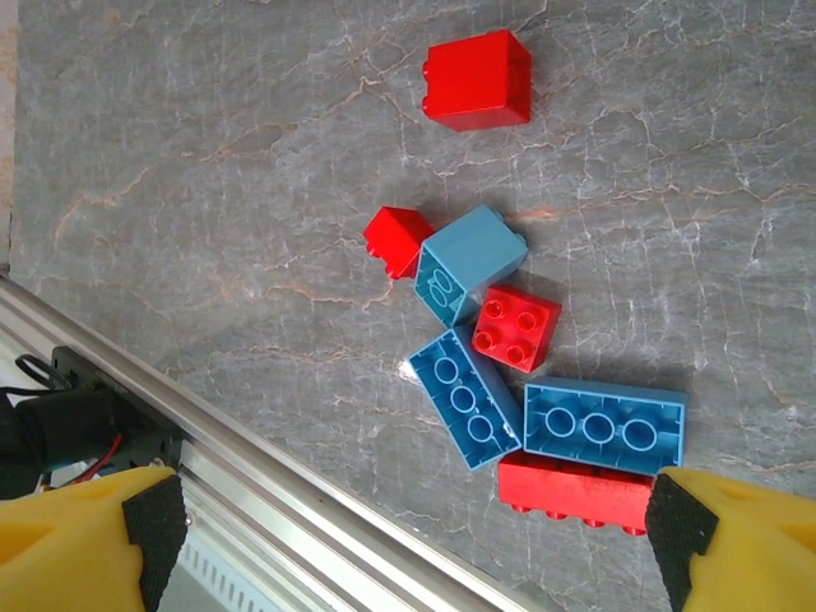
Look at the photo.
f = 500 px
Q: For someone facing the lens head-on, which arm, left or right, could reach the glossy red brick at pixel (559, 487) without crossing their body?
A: Left
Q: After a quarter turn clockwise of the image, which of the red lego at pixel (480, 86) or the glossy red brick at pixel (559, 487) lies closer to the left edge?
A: The glossy red brick
